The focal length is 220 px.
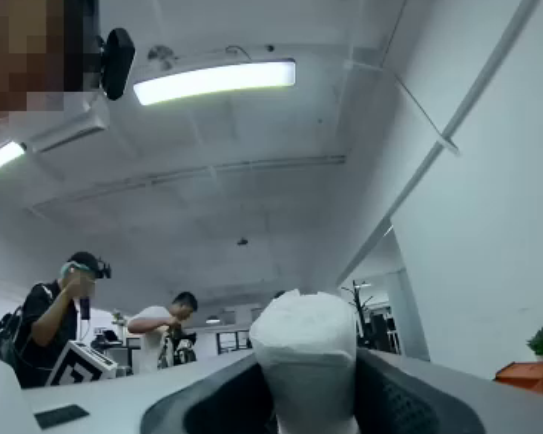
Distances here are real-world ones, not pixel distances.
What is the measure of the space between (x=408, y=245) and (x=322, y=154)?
1.78 meters

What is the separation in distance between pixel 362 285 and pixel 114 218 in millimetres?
5749

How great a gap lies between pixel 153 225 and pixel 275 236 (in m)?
2.55

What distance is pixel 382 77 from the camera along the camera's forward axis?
5.733 ft

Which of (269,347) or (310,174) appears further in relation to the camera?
(310,174)

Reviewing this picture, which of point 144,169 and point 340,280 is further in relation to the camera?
point 340,280

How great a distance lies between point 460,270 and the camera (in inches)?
41.92

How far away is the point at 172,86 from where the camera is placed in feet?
5.11

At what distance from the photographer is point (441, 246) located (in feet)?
4.15

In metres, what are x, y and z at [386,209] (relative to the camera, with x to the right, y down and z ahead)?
(1.090, -0.088, 1.951)

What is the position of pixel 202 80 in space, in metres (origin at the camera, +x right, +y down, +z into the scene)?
(-0.531, -1.002, 1.547)

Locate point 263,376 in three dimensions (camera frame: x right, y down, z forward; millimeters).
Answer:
(-6, 66, 80)

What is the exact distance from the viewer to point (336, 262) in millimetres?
4075

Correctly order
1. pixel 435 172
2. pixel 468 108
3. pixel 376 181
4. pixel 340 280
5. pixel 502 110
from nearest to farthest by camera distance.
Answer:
1. pixel 502 110
2. pixel 468 108
3. pixel 435 172
4. pixel 376 181
5. pixel 340 280

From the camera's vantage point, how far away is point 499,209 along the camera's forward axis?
0.78 metres

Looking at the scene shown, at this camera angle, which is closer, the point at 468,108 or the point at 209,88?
the point at 468,108

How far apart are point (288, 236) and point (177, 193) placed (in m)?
2.59

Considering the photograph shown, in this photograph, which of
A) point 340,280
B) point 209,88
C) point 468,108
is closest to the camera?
point 468,108

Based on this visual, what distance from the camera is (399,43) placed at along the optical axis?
1369 millimetres

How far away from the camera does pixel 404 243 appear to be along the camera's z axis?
177.4cm

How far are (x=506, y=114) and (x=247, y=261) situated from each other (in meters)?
5.66

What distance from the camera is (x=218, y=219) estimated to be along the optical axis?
170.69 inches

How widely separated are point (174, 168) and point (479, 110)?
326.9 centimetres
